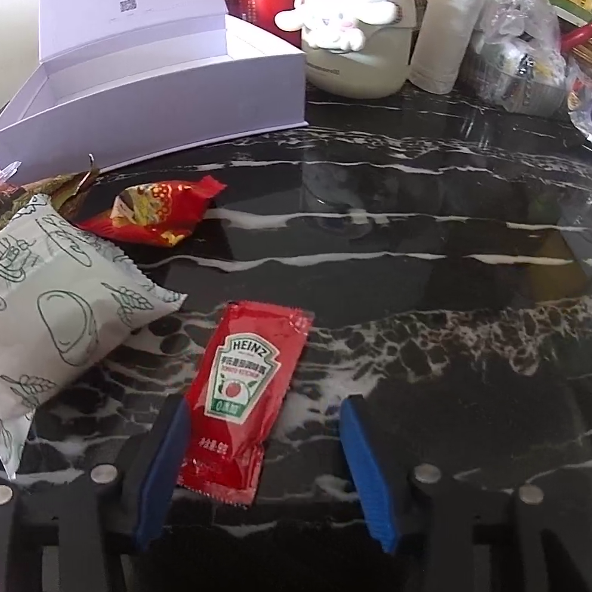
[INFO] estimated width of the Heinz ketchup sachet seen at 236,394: 1.3 inches
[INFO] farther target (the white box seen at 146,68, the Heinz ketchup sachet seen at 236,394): the white box
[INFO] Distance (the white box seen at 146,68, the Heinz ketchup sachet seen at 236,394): 15.8 inches
